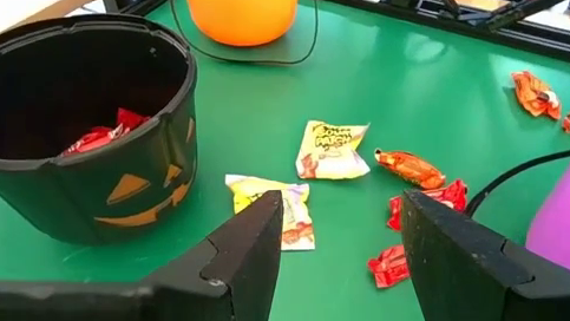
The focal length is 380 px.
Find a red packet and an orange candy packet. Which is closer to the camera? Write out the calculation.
Red packet: at (388, 267), depth ≈ 31.5 cm
Orange candy packet: at (538, 98), depth ≈ 48.4 cm
Comparison: 31.5 < 48.4
Closer to the camera: red packet
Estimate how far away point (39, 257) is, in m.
0.32
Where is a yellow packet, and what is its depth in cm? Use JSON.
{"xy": [328, 161], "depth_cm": 38.9}
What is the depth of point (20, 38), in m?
0.31
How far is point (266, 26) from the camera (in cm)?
51.6
